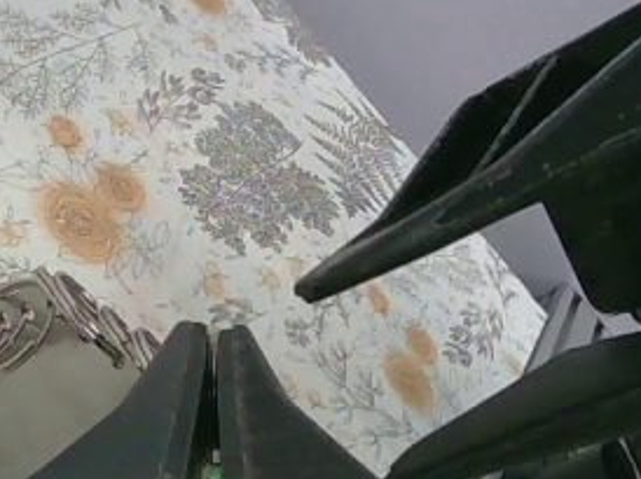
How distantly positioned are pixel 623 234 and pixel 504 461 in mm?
65

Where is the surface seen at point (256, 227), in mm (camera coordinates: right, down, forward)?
(-37, -7, 512)

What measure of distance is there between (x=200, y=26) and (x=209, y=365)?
0.50 meters

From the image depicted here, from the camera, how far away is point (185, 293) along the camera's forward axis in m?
0.43

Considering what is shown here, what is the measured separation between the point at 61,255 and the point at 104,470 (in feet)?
1.04

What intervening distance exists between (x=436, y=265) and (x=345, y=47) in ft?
0.78

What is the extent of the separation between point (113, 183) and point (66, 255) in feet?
0.21

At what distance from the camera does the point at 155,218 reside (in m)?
0.45

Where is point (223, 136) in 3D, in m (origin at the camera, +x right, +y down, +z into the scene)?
(-0.059, -0.062, 0.543)

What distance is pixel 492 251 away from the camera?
72.8 centimetres

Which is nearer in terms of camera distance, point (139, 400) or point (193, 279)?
point (139, 400)

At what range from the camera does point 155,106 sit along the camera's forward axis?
1.672 feet

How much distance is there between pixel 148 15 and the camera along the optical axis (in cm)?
56.7

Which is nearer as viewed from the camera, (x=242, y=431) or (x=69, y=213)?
(x=242, y=431)

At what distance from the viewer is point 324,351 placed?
0.49m

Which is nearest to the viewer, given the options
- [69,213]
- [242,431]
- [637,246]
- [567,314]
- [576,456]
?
[242,431]

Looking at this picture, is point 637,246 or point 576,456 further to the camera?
point 576,456

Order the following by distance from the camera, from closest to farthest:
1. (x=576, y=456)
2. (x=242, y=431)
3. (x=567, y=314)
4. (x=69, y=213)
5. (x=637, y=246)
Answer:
(x=242, y=431) < (x=637, y=246) < (x=69, y=213) < (x=576, y=456) < (x=567, y=314)

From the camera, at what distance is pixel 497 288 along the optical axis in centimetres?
69.5

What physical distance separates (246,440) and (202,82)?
19.17 inches

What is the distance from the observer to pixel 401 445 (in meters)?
0.49

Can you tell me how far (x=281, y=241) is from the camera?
522mm

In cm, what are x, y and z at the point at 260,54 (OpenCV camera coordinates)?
(-4.3, -13.1, 64.6)
